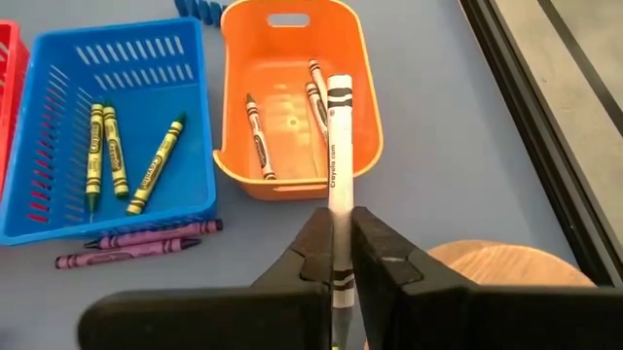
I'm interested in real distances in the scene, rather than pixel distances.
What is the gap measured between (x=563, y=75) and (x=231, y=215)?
1.715m

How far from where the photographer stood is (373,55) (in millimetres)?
304

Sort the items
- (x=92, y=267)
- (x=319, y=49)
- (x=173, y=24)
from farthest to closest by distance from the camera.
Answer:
(x=319, y=49) > (x=173, y=24) > (x=92, y=267)

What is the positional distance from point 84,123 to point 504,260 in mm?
312

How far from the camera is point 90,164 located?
0.230m

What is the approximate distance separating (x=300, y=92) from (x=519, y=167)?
194 mm

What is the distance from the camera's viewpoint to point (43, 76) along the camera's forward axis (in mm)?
211

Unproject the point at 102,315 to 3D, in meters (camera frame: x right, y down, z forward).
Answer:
(-0.024, 0.016, 0.035)

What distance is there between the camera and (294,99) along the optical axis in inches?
10.75

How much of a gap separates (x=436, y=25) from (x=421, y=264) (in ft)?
1.082

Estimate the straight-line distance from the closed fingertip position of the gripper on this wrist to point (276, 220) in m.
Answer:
0.128

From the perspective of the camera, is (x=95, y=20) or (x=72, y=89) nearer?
(x=72, y=89)

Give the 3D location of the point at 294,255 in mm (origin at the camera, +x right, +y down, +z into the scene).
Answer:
(-4, 18, 72)

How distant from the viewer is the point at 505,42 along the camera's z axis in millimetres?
299

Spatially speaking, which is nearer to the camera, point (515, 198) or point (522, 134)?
point (515, 198)

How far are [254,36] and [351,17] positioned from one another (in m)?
0.082

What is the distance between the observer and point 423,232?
233 millimetres

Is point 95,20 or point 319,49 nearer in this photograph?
point 319,49

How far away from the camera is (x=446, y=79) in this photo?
29.6cm

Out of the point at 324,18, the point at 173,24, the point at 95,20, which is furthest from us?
the point at 95,20

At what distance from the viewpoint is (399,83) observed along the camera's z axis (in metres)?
0.291

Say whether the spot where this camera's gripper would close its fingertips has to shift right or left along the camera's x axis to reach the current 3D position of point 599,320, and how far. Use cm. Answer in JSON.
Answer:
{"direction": "right", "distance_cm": 2.2}

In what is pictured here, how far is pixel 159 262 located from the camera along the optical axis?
0.703ft

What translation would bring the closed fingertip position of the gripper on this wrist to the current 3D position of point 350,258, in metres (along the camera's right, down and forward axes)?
(0.002, 0.007, -0.011)

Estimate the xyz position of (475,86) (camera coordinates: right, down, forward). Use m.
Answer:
(0.154, -0.083, 0.295)

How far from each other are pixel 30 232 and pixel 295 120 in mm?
186

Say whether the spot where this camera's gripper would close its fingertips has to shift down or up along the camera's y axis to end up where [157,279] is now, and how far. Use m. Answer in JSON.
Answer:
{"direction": "down", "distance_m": 0.051}
